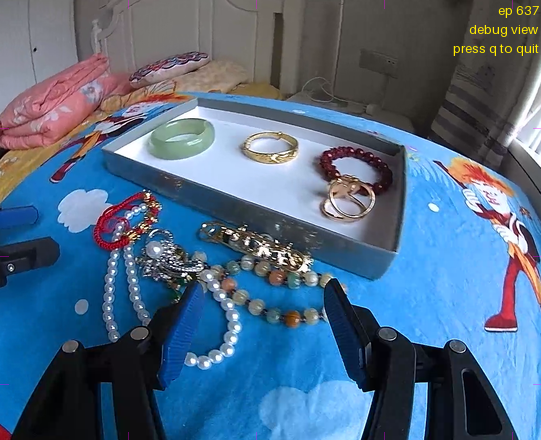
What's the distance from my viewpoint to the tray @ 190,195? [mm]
189 mm
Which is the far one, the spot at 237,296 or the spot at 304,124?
the spot at 304,124
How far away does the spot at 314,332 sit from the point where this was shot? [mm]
133 mm
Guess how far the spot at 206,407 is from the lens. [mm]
99 mm
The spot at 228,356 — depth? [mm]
118 mm
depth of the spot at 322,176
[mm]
240 mm
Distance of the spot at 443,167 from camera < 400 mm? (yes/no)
yes
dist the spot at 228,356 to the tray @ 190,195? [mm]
123 mm
